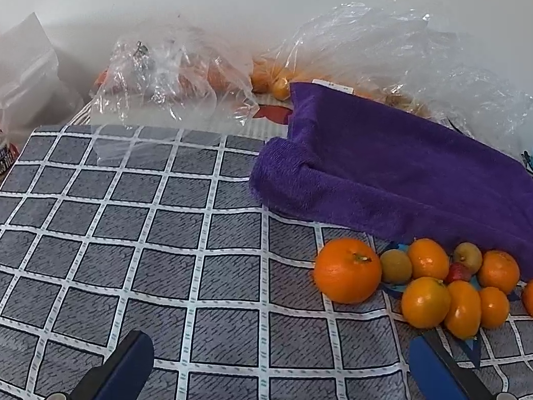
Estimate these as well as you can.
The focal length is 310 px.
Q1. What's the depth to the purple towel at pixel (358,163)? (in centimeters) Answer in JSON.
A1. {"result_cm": 30.3}

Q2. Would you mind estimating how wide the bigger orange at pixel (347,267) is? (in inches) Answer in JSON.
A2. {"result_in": 1.6}

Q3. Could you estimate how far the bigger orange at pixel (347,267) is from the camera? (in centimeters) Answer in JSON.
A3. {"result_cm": 17.8}

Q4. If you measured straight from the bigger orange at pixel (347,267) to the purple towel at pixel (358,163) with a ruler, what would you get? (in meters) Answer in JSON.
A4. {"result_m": 0.162}

